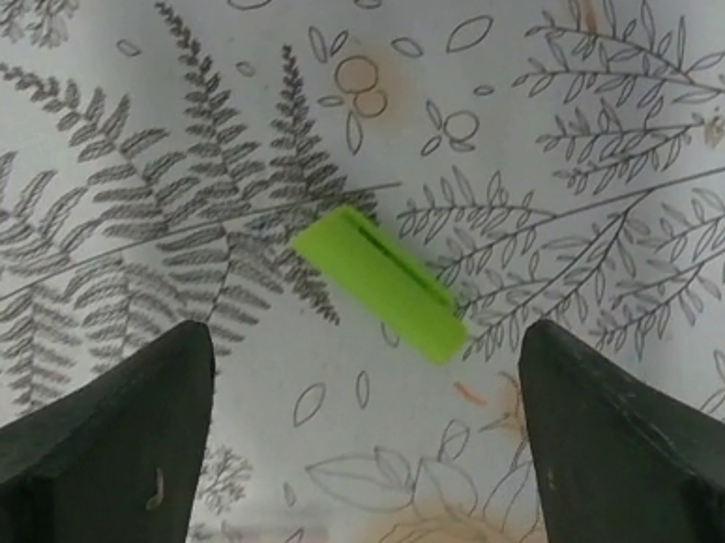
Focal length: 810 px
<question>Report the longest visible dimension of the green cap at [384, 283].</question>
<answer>4.1 cm</answer>
